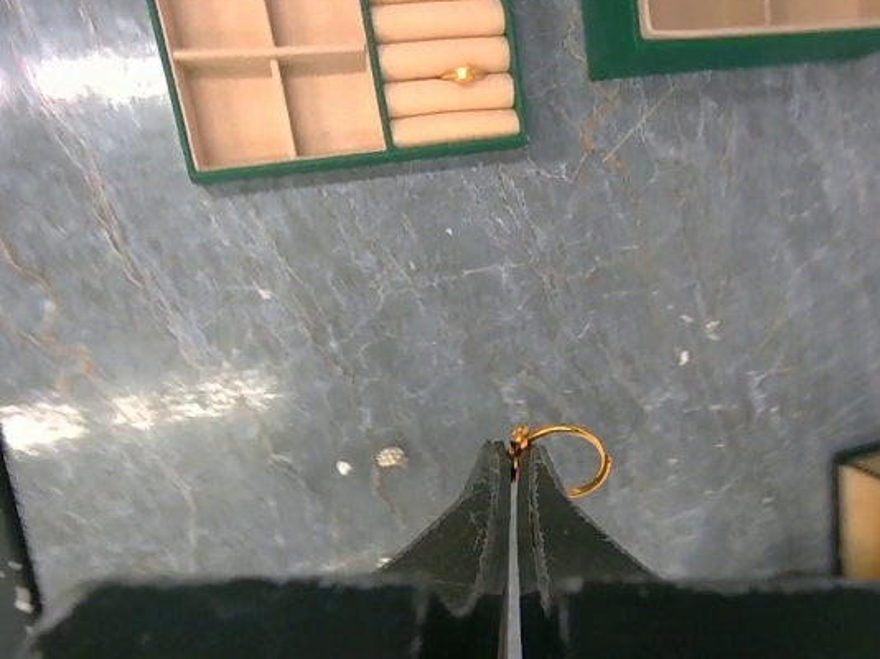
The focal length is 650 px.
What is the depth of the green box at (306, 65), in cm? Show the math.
True size: about 15.4 cm
Edges: (167, 80), (514, 45)
Size in pixels = sqrt((514 - 167)^2 + (80 - 45)^2) = 349 px
Depth = focal length * true size / size in pixels = 650 * 15.4 / 349 = 28.7 cm
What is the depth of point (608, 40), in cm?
30.8
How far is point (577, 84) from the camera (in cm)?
33.7
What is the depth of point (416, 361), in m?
0.34
